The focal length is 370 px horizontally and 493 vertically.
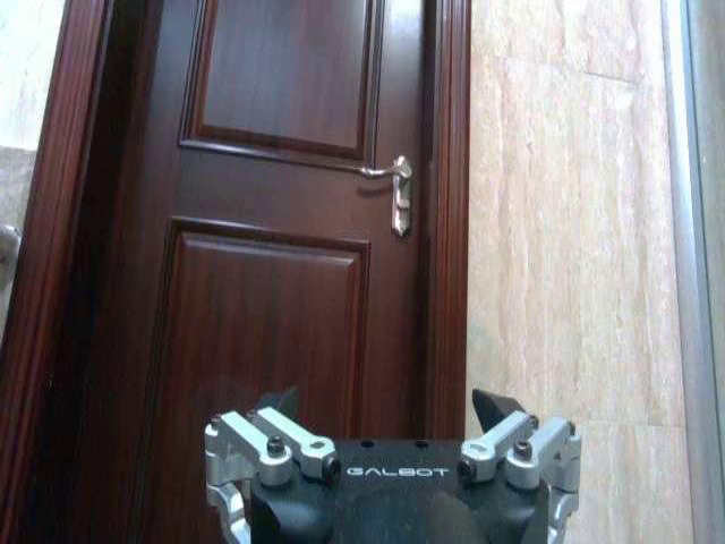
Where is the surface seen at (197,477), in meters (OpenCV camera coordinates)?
(-0.344, 0.307, 0.742)

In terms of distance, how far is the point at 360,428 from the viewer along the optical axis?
790 millimetres

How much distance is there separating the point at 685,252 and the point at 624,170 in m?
0.185

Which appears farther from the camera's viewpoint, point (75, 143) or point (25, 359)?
point (75, 143)

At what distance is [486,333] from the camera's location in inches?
29.38

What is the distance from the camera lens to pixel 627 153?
2.787 feet

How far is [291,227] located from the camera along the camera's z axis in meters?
0.829

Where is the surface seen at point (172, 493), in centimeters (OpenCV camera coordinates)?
(-39.1, 32.9, 73.4)

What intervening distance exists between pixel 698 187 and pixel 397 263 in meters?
0.684

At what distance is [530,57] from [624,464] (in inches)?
27.40

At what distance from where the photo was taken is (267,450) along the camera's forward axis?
13.7 cm

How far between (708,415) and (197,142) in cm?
116.7

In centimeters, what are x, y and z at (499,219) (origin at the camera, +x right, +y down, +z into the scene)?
(28.2, -9.1, 78.7)

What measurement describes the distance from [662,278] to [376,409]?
0.669 m

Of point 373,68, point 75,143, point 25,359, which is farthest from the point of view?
point 373,68

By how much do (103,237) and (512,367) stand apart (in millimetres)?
863

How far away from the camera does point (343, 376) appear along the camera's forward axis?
2.628 ft

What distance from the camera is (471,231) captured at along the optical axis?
77.6 cm

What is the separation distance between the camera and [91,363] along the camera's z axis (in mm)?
735

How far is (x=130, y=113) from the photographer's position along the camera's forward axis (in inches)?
32.25

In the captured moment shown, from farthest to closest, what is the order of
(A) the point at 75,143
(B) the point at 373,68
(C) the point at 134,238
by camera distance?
(B) the point at 373,68 → (C) the point at 134,238 → (A) the point at 75,143

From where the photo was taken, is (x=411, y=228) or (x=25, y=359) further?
(x=411, y=228)

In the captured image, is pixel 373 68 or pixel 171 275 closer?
pixel 171 275
